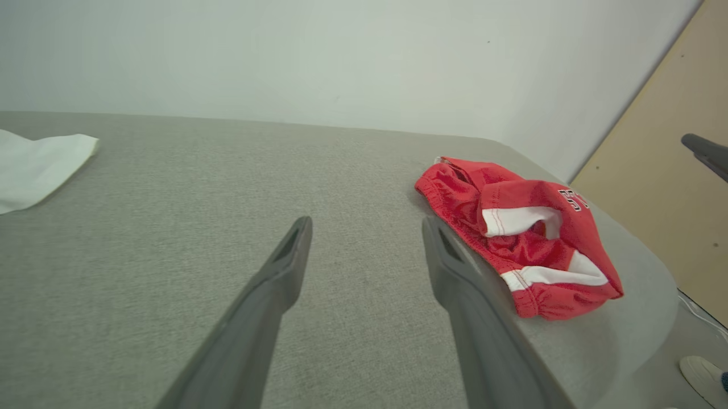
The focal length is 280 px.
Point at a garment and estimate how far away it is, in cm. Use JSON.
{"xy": [511, 250], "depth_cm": 27.8}
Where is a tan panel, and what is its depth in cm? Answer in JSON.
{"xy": [654, 198], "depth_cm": 104.3}
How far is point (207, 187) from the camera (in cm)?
26.8
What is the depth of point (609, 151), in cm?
117.0
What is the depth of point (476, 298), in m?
0.069
